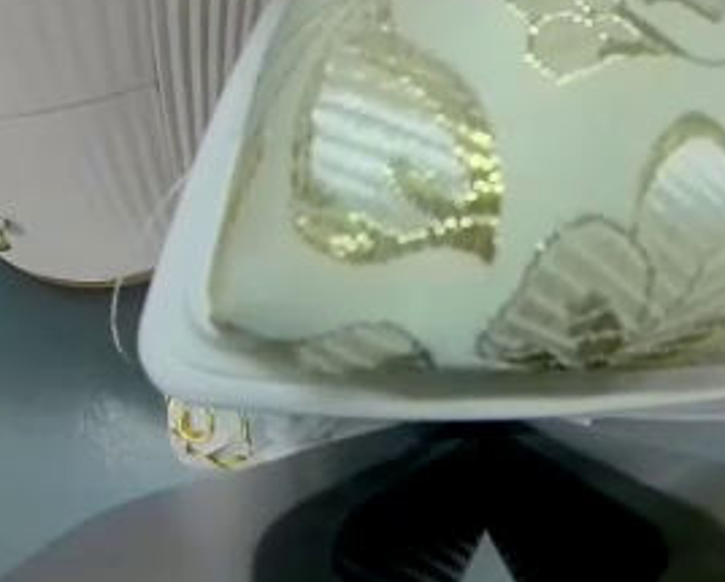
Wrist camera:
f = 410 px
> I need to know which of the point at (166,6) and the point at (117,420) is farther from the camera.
point at (117,420)
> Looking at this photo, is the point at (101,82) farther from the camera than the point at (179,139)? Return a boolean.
false
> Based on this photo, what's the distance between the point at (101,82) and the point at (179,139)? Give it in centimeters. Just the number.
7.3
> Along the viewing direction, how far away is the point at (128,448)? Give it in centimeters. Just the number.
35.8
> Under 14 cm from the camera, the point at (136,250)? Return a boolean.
false
